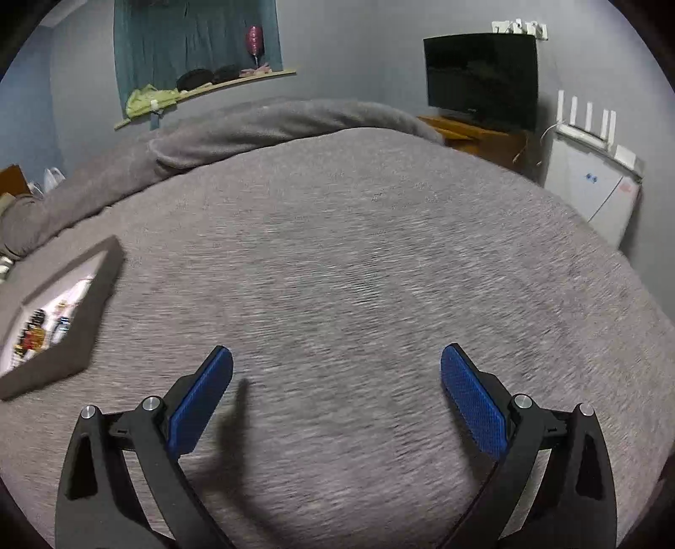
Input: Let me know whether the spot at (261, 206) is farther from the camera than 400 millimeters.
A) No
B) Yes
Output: A
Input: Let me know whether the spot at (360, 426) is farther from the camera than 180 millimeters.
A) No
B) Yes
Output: A
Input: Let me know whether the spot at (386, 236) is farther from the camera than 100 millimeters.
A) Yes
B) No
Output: A
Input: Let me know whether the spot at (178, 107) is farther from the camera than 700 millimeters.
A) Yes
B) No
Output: A
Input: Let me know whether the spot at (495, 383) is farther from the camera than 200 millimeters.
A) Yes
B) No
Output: B
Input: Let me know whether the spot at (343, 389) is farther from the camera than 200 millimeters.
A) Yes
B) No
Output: B
